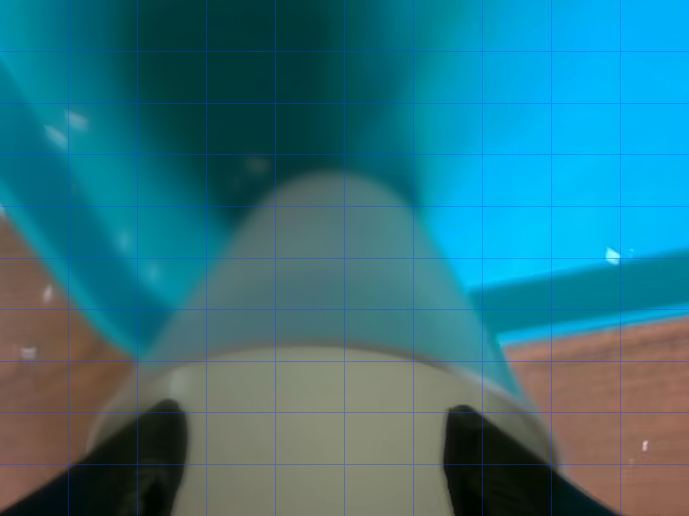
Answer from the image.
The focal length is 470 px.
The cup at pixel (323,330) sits 6.9 centimetres from the camera.
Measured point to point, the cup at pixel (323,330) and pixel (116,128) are 9.4 centimetres apart.
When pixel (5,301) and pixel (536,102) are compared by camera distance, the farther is pixel (5,301).
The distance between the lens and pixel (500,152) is 13.2 centimetres.
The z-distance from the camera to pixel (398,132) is 12.7 centimetres.
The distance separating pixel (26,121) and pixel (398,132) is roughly 10.1 centimetres.
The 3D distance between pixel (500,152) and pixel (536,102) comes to 1.5 centimetres.
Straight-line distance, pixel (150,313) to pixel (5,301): 5.9 centimetres.
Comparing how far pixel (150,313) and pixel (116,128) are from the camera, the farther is pixel (150,313).
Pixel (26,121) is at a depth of 12.1 centimetres.
